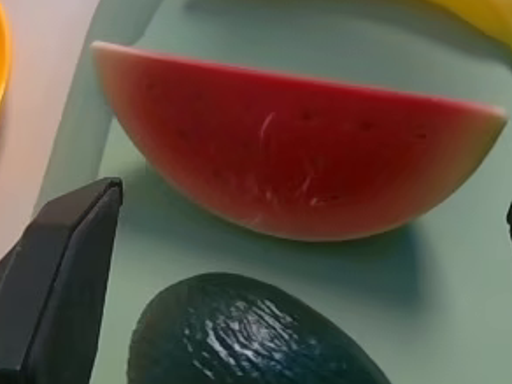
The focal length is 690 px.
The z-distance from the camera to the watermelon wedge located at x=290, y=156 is 203 mm.
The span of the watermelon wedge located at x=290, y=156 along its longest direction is 105 mm.
